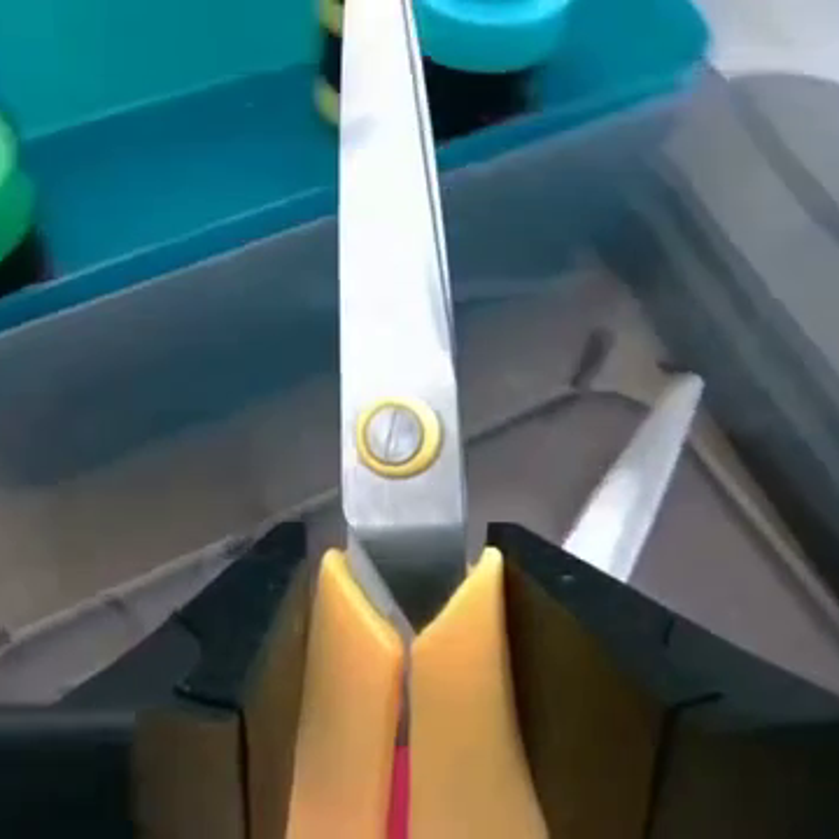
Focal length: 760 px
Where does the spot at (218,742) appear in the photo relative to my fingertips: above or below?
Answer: The spot at (218,742) appears below the fingertips in the photo.
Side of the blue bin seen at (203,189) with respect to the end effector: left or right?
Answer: That's left.
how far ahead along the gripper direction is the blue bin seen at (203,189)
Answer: It's 11.4 cm.
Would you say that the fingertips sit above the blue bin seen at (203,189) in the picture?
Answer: No.
